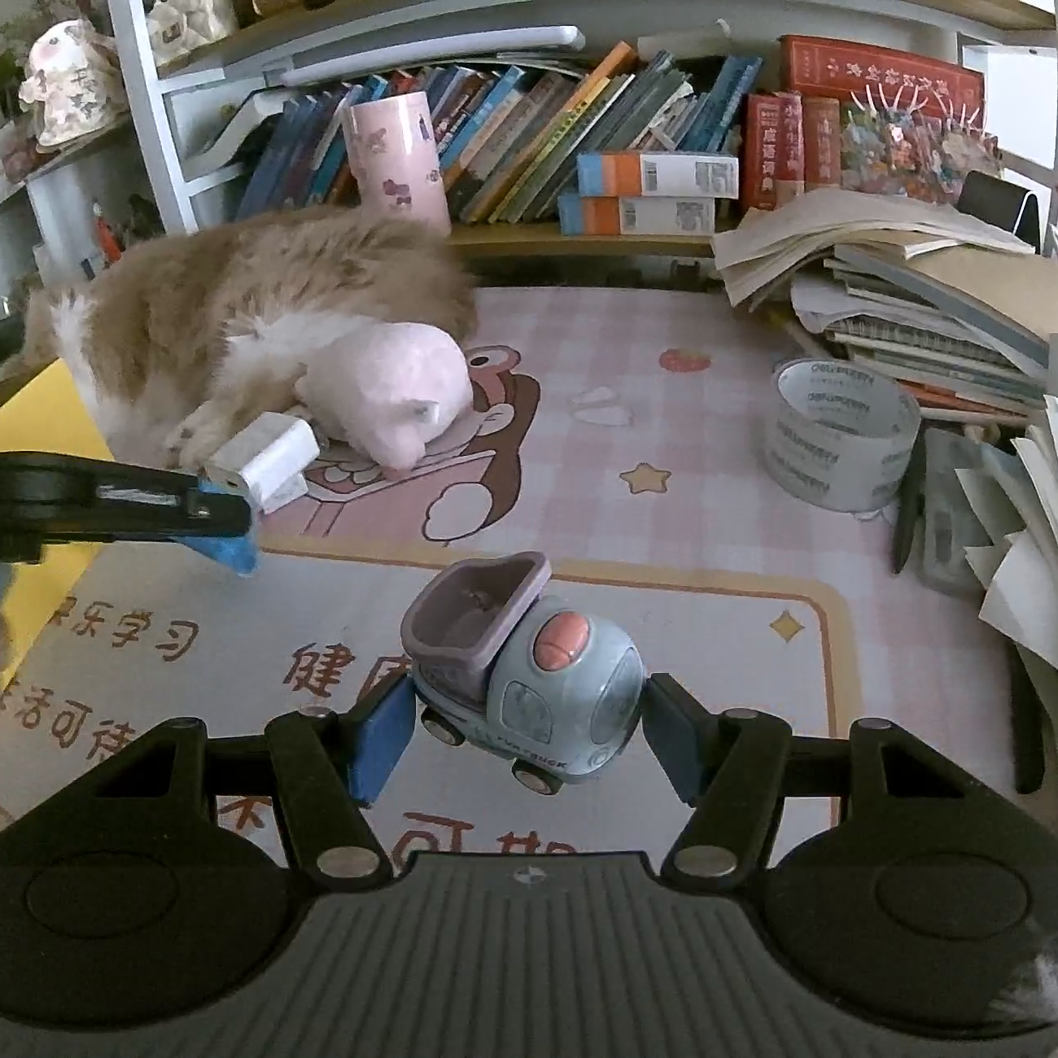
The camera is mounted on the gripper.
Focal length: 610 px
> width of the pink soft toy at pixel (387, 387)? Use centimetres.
8.4 centimetres
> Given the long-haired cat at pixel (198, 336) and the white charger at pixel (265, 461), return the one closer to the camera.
The white charger
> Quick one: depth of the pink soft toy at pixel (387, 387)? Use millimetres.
301 millimetres
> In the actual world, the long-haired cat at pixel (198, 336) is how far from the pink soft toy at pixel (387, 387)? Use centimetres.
22.4 centimetres
